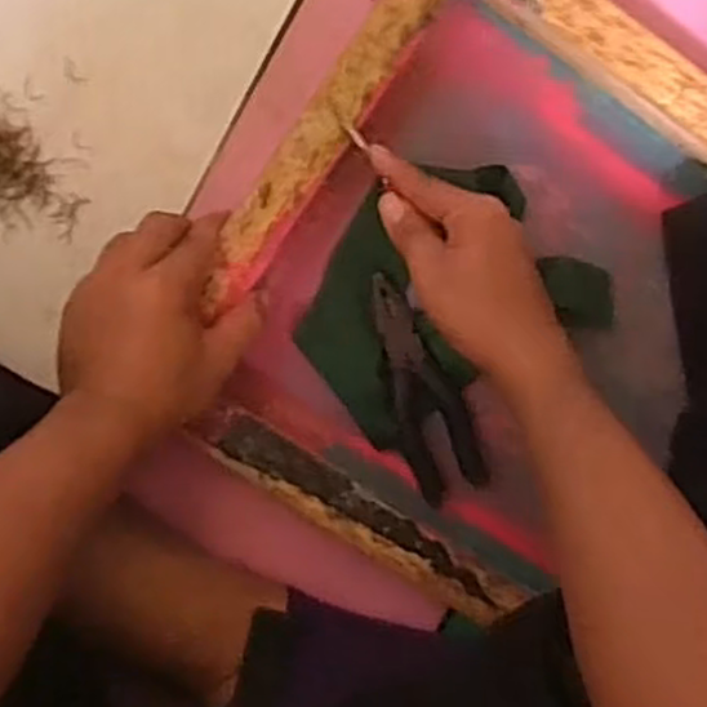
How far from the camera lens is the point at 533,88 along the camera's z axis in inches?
25.89

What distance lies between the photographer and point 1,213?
2.088 ft

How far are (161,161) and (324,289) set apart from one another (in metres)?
0.128

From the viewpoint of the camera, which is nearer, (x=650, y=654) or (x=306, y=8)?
(x=650, y=654)

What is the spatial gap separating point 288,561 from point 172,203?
0.787ft

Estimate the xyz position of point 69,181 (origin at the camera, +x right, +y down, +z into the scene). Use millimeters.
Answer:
(-174, -105, 640)

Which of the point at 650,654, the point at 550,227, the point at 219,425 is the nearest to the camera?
the point at 650,654

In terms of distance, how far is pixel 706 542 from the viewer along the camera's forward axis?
1.458 feet

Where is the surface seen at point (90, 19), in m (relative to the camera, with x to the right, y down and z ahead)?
(-0.158, -0.202, 0.635)

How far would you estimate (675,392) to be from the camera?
652 mm

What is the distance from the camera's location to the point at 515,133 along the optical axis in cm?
67.0

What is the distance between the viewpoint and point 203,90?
64.6 cm

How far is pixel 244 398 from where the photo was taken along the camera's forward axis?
2.134 ft

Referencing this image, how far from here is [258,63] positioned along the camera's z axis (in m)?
0.650

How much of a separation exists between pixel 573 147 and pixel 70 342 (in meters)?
0.343

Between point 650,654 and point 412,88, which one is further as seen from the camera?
point 412,88

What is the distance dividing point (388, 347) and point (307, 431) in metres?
0.076

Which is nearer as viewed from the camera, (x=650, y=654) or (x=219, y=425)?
(x=650, y=654)

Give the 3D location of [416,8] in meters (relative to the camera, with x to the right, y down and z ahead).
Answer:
(0.039, -0.211, 0.625)

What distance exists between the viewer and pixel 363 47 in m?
0.622

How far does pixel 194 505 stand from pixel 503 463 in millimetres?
200

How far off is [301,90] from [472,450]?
255mm

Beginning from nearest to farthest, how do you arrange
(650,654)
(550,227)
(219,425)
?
(650,654) → (219,425) → (550,227)
